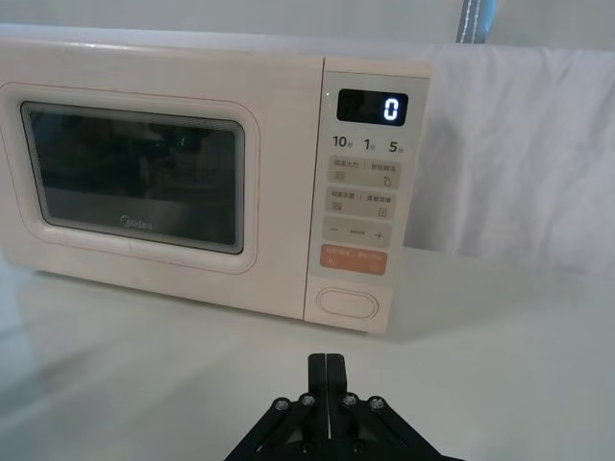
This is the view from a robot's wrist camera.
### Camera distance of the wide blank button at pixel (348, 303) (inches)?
Depth: 14.1 in.

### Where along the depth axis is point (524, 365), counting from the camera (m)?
Roughly 0.360 m.

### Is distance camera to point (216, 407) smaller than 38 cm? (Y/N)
Y

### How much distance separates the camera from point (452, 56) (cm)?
Close to 56.0 cm.

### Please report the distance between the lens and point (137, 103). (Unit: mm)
It's roughly 325 mm from the lens.

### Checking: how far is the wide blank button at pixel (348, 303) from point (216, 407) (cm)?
Approximately 14.5 cm.

